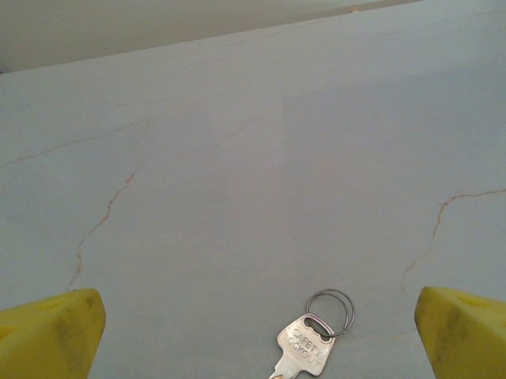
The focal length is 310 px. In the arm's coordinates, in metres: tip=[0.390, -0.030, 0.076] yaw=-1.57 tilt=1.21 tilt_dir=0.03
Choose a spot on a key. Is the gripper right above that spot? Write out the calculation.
Key: pixel (306, 350)
Where the gripper would land: (273, 361)
Offset right in the picture ≈ 0.015 m
Offset up in the picture ≈ 0.004 m
Picture right, in the arm's axes = (cos(yaw), sin(yaw)) = (cos(-1.57), sin(-1.57)) = (0.001, -1.000)
Picture up, in the arm's axes = (-sin(yaw), cos(yaw)) = (1.000, 0.001)
Move = offset right * picture right + offset up * picture up = 0.015 * (0.001, -1.000) + 0.004 * (1.000, 0.001) = (0.004, -0.015) m
Target = tip + move = (0.390, -0.030) + (0.004, -0.015) = (0.394, -0.045) m
Distance to move = sqrt(0.004^2 + (-0.015)^2) = 0.016 m
Lined up (within 0.02 m)? 0.016 < 0.02, so yes
